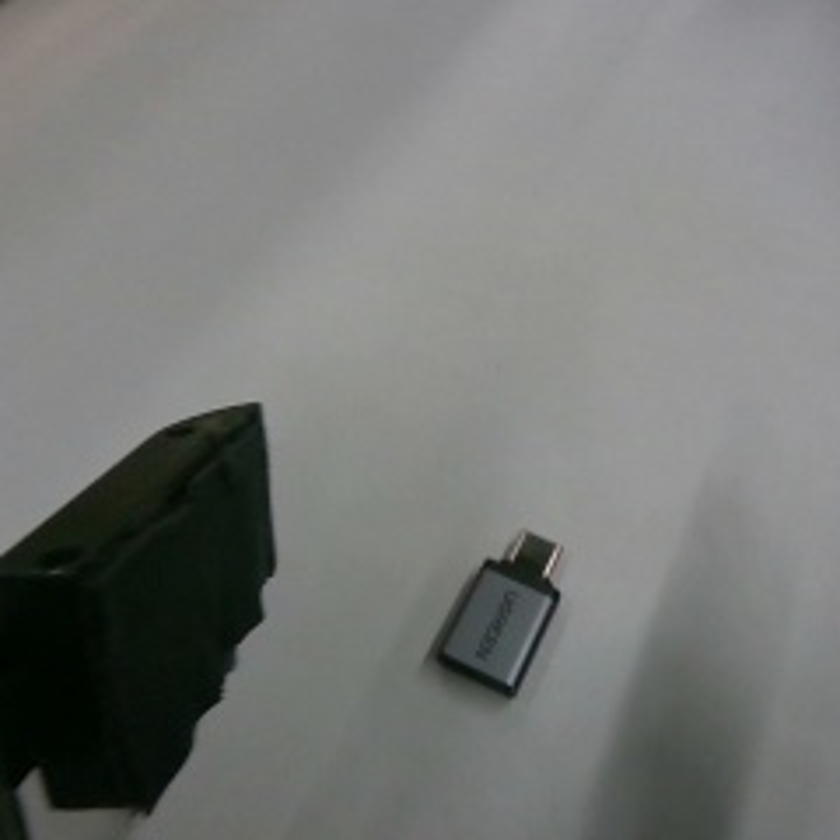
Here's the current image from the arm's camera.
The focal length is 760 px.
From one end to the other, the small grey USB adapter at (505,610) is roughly three centimetres.
